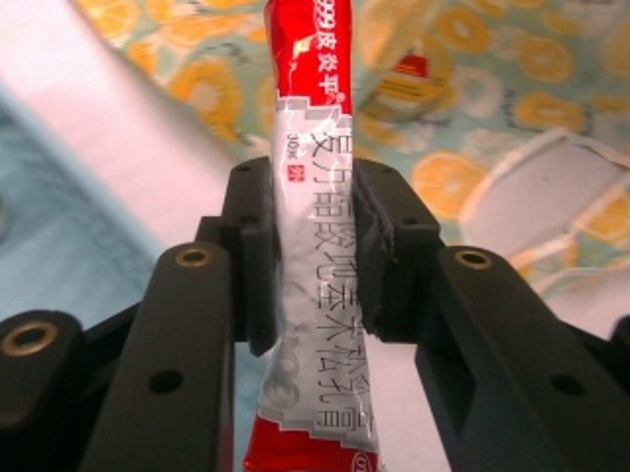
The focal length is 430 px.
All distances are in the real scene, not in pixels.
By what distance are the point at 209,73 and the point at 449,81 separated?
15.4 cm

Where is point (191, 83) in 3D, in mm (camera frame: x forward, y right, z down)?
(234, -69, -86)

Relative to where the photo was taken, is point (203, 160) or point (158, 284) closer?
point (158, 284)

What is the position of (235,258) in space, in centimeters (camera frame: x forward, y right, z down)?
(8.2, -1.6, 0.4)

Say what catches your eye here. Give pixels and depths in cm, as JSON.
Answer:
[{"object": "fruit-patterned cloth bag", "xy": [554, 89], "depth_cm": 33.0}]

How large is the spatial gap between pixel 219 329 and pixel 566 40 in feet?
1.305

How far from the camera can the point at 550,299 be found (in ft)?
0.864

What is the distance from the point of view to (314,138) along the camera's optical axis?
0.289 ft

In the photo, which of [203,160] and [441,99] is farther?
[441,99]

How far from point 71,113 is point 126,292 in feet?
0.393

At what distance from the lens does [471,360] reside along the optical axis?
64mm

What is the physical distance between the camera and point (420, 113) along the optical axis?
0.286m

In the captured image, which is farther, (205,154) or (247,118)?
(205,154)

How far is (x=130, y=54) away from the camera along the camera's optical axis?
256 mm

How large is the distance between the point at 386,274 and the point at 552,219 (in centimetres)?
24.5

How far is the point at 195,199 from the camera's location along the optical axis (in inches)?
9.40

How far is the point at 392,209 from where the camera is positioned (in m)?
0.085

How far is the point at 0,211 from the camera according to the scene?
0.656 ft
